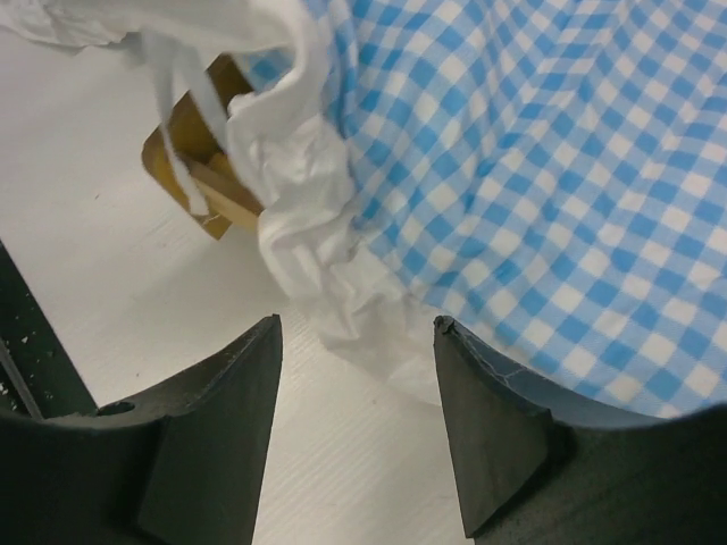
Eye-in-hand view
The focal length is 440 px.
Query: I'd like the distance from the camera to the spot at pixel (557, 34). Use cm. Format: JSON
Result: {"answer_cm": 23.3}
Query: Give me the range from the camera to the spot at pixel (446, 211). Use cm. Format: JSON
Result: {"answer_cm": 19.9}
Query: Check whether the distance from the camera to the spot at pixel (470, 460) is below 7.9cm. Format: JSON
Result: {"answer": false}
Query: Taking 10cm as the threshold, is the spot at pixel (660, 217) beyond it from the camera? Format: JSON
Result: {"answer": true}
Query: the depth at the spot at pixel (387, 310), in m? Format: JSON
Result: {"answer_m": 0.205}
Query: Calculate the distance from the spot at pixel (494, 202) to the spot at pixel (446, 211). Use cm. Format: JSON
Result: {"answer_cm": 2.3}
